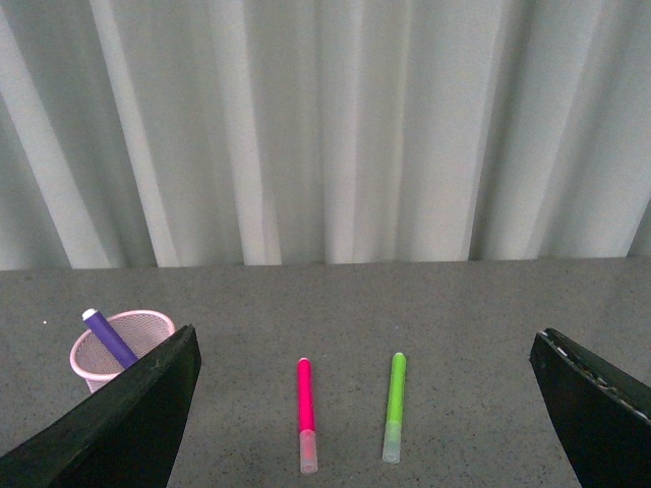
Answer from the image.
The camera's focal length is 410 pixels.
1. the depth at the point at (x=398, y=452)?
14.8 inches
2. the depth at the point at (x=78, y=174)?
23.3 inches
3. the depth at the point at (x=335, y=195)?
24.6 inches
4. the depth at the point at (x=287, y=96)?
22.4 inches
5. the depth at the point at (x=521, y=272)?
25.5 inches
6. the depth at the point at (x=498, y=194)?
25.7 inches
